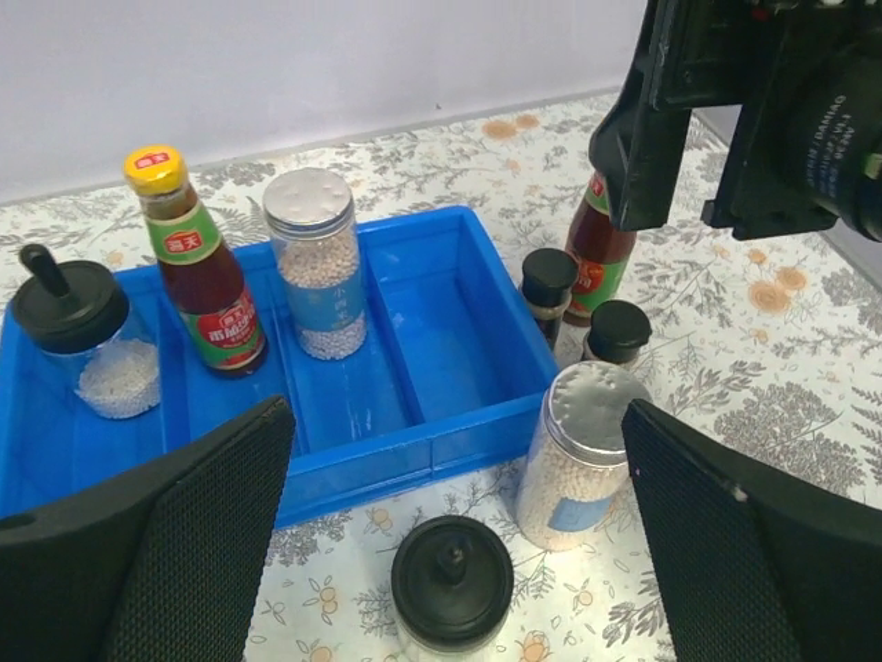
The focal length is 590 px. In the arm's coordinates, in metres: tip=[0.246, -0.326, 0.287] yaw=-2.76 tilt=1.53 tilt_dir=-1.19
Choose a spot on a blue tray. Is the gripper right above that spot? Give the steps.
Blue tray: pixel (365, 455)
Where the gripper would land: (440, 592)
Offset right in the image ≈ -0.047 m
Offset up in the image ≈ 0.085 m
Image right, in the arm's axes = (cos(yaw), sin(yaw)) = (cos(-2.76), sin(-2.76)) = (-0.928, -0.372)
Image up, in the arm's axes = (-sin(yaw), cos(yaw)) = (0.372, -0.928)
Move = offset right × image right + offset up × image up = -0.047 × (-0.928, -0.372) + 0.085 × (0.372, -0.928) = (0.075, -0.061) m
Goal = tip + move = (0.246, -0.326) + (0.075, -0.061) = (0.321, -0.387) m
Distance to move = √(0.075² + (-0.061)²) = 0.097 m
Lined up (within 0.02 m)? 0.097 ≥ 0.02, so no
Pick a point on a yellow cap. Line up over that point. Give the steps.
Yellow cap: pixel (155, 166)
Where the gripper would land: (440, 592)
Offset right in the image ≈ -0.171 m
Offset up in the image ≈ 0.204 m
Image right, in the arm's axes = (cos(yaw), sin(yaw)) = (cos(-2.76), sin(-2.76)) = (-0.928, -0.372)
Image up, in the arm's axes = (-sin(yaw), cos(yaw)) = (0.372, -0.928)
Move = offset right × image right + offset up × image up = -0.171 × (-0.928, -0.372) + 0.204 × (0.372, -0.928) = (0.235, -0.126) m
Goal = tip + move = (0.246, -0.326) + (0.235, -0.126) = (0.481, -0.452) m
Distance to move = √(0.235² + (-0.126)²) = 0.267 m
Already lined up (within 0.02 m)? 0.267 ≥ 0.02, so no
